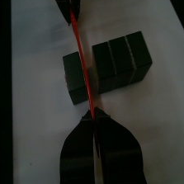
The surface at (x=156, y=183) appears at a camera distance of 13.7 centimeters.
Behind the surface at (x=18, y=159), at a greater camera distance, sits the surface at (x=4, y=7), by 7.2 centimeters.
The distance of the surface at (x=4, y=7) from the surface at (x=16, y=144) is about 18.6 centimeters.
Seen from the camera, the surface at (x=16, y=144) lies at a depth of 15.7 centimeters.
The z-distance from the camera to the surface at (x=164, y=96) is 16.3 centimeters.
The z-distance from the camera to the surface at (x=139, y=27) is 19.4 centimeters.
